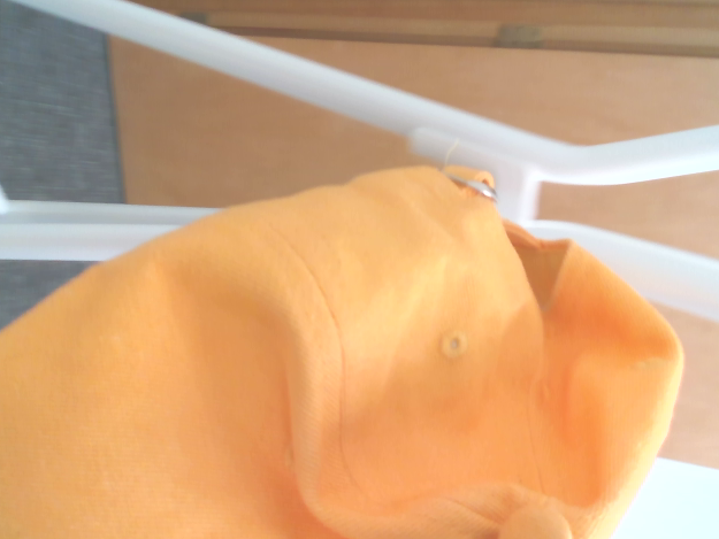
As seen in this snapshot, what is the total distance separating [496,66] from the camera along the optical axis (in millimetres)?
1629

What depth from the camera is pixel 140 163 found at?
2.152 metres

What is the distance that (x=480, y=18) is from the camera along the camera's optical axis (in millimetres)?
1640

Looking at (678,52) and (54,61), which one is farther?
(54,61)

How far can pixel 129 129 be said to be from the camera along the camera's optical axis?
2.128 meters

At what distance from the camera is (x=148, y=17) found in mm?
390

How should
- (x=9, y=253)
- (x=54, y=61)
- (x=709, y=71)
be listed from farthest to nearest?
1. (x=54, y=61)
2. (x=709, y=71)
3. (x=9, y=253)

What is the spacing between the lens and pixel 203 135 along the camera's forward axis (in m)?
2.042

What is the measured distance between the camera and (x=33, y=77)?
1.815 m

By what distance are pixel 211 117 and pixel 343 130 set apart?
1.371 ft

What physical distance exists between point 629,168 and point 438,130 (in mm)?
86

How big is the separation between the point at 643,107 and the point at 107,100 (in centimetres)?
148.6

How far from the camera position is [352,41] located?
1740 millimetres

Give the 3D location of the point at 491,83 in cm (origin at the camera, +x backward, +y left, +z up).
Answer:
(-164.1, -31.1, 43.9)

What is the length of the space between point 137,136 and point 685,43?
1.508 metres

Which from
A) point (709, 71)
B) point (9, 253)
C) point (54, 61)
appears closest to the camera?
point (9, 253)

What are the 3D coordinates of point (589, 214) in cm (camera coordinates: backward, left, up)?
(-168.6, -55.4, 13.3)

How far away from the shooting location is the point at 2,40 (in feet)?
5.585

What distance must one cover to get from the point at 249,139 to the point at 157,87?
12.74 inches

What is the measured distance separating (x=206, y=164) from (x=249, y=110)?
22.6 cm

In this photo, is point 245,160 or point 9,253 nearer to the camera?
point 9,253

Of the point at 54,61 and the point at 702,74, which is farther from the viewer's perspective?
the point at 54,61

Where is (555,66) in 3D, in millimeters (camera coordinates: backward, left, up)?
(-1586, -443, 462)
